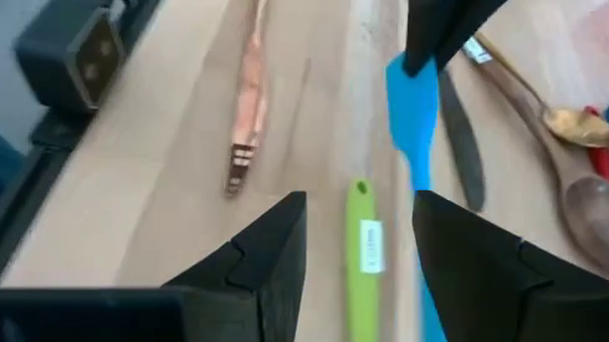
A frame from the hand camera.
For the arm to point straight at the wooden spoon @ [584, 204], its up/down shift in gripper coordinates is 7.9 cm down.
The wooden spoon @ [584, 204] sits 22.7 cm from the gripper's fingertips.
